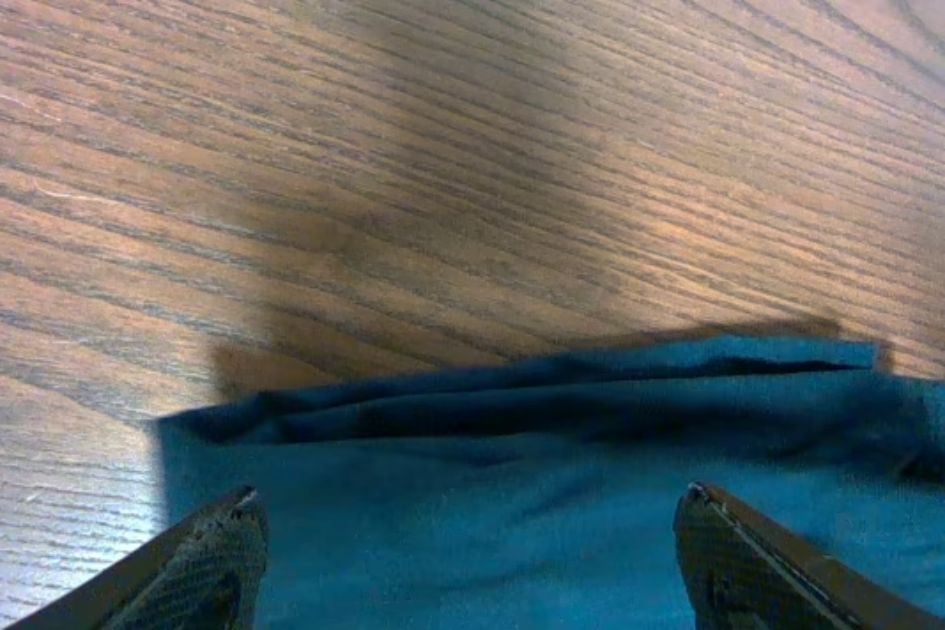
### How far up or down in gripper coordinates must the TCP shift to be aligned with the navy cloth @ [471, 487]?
The gripper should go 5.5 cm down.

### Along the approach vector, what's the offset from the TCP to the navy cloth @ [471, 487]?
6.6 cm or so.

